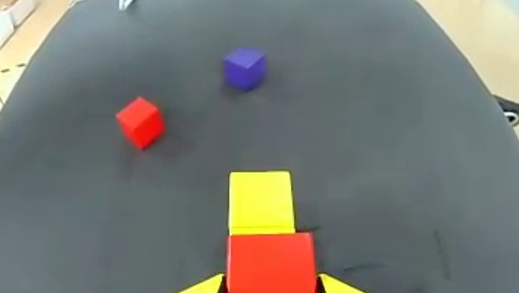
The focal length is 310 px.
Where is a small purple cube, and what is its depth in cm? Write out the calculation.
Position in the image: (246, 65)
Edges: (225, 69), (265, 69)
Size in pixels = 265 - 225 = 40 px
True size ≈ 4.1 cm
Distance = focal length × true size / size in pixels = 310 × 4.1 / 40 = 31.8 cm
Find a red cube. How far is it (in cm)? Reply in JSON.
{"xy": [141, 121], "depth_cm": 25.0}
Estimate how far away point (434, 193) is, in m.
0.253
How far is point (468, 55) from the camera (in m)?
1.798
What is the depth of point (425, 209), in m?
0.244
